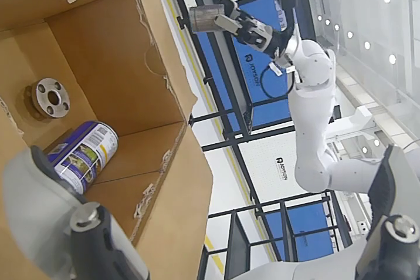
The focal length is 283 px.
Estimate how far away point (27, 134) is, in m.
0.35
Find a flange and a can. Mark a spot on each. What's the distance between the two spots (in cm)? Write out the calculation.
Flange: at (48, 98), depth ≈ 37.9 cm
Can: at (88, 154), depth ≈ 36.1 cm
Gap across the image ≈ 10.2 cm
Depth gap = 37.9 - 36.1 = 1.8 cm
Total distance = √(gap across the image² + depth gap²) = √(10.2² + 1.8²) = 10.4 cm
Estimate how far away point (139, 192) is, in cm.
33.4
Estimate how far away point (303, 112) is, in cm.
69.3
